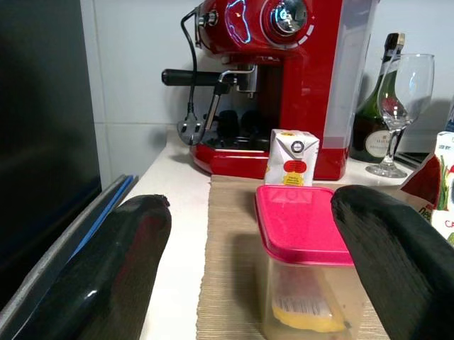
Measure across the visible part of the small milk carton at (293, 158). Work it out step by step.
Real size: about 4.5 cm
Edge pixels: (269, 155), (315, 162)
Size in the image = sqrt((315 - 269)^2 + (162 - 155)^2) = 47 px
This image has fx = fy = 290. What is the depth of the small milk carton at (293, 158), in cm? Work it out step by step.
Depth = focal length * real size / size in the image = 290 * 4.5 / 47 = 27.8 cm
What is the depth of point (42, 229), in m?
0.396
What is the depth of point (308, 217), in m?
0.179
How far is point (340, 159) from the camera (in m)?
0.450
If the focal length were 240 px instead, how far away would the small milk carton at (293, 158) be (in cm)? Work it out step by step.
Depth = focal length * real size / size in the image = 240 * 4.5 / 47 = 23.0 cm
